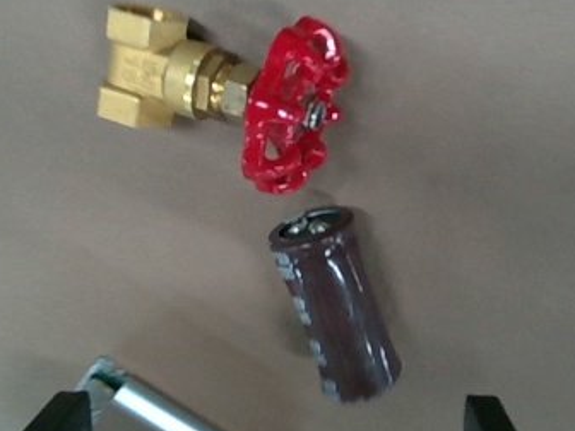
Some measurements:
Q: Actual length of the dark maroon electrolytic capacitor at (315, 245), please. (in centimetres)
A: approximately 6.5 centimetres
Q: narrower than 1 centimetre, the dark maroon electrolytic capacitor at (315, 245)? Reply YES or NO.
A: NO
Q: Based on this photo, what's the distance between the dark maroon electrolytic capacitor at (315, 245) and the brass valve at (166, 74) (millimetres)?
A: approximately 69 millimetres
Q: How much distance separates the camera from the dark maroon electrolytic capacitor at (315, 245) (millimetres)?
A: approximately 209 millimetres
